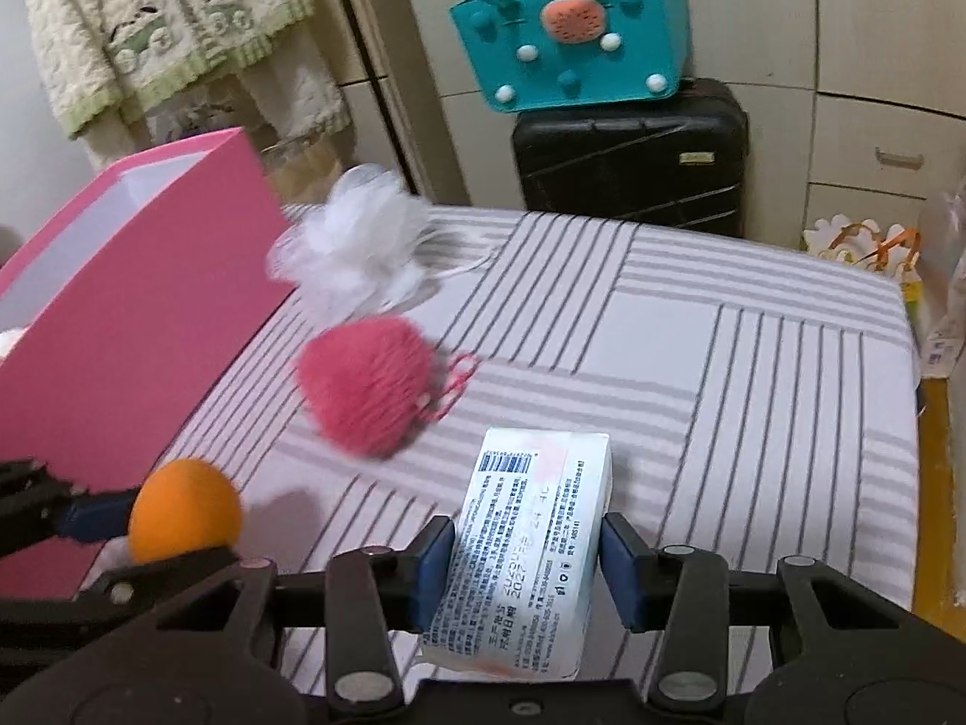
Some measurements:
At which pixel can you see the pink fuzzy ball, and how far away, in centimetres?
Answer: (364, 388), 21.5 centimeters
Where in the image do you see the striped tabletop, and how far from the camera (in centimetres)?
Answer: (755, 351), 23.0 centimeters
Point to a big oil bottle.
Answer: I don't see any big oil bottle in this image.
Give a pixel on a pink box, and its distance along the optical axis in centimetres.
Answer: (114, 337), 21.6 centimeters
